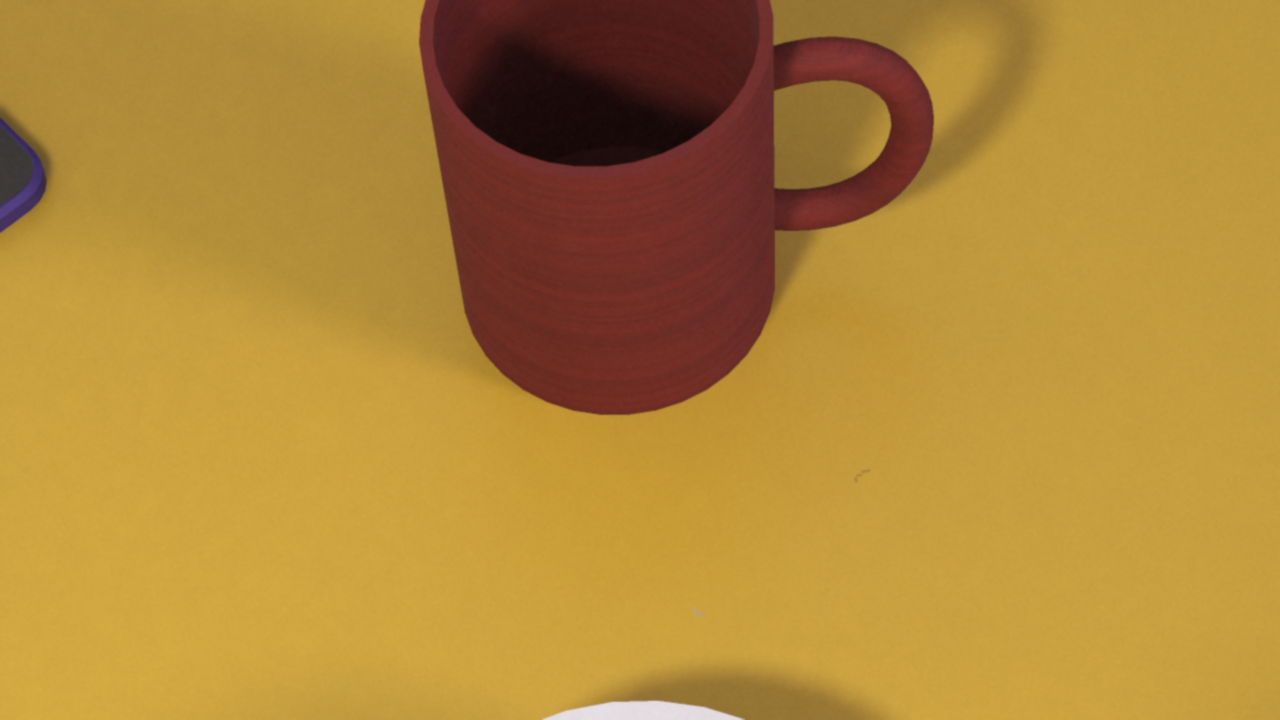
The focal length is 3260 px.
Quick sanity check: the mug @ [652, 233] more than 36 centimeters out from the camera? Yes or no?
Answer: yes
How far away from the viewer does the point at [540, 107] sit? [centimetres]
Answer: ~78.6 centimeters
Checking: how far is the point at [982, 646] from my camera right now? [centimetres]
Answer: ~74.4 centimeters
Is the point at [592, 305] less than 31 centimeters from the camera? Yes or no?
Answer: no
